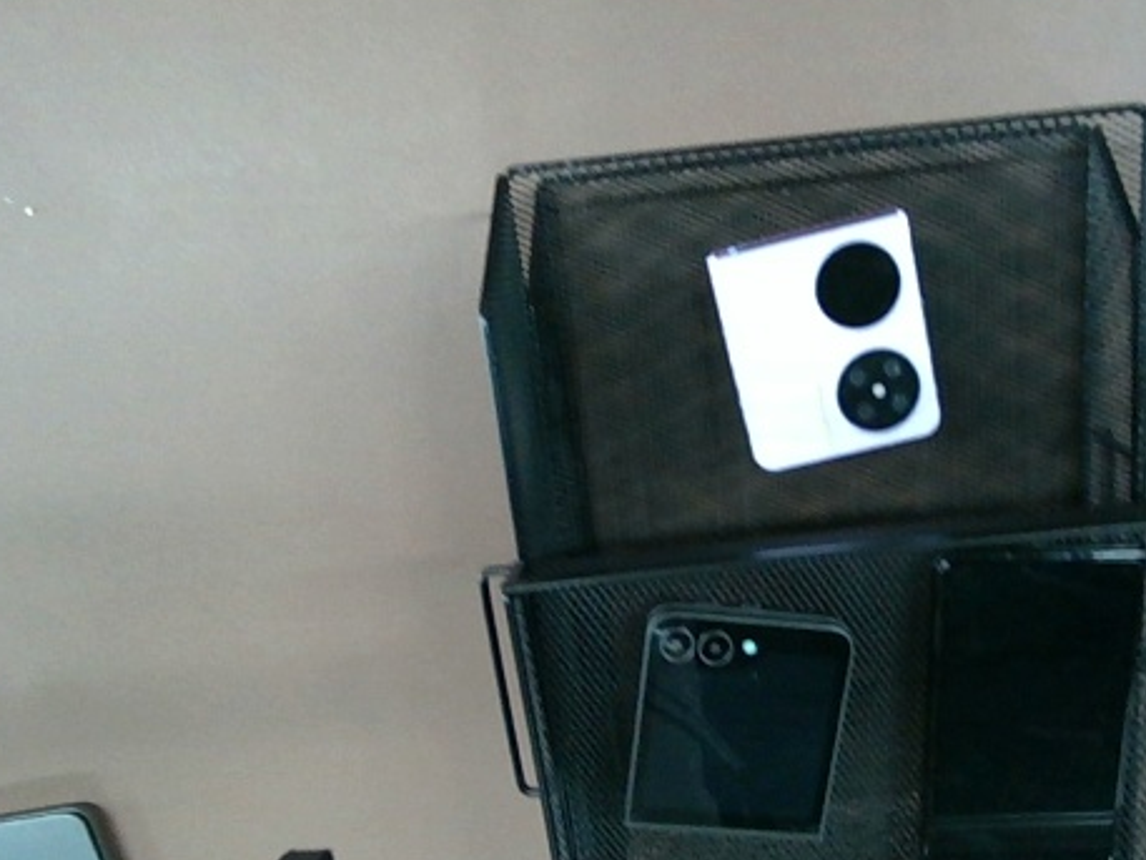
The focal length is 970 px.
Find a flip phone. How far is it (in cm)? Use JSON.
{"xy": [738, 720], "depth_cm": 34.6}
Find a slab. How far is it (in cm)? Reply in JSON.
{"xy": [1029, 725], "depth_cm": 34.6}
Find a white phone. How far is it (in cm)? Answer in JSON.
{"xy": [828, 339], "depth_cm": 42.2}
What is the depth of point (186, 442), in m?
0.460
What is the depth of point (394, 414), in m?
0.455
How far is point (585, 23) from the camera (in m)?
0.408
